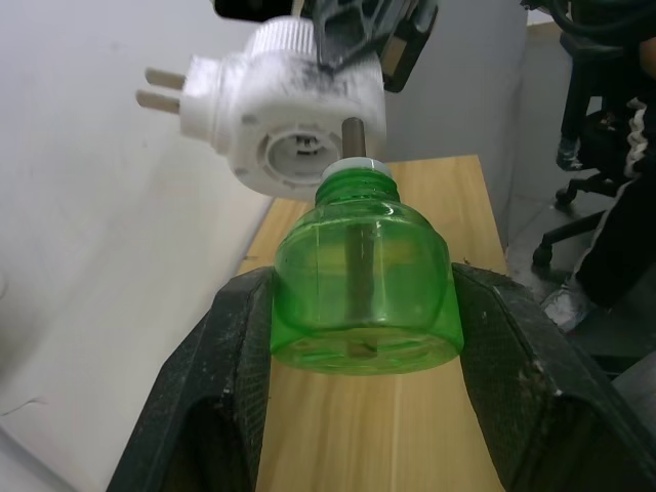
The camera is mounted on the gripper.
<question>To drag the small white cap at (x=352, y=163) across to the green liquid bottle, does it go up or down in the image?</question>
<answer>Down</answer>
<question>Robot gripper fingers open to 30 millimeters: is the green liquid bottle narrow enough to fit between them? (yes/no)</question>
<answer>No</answer>
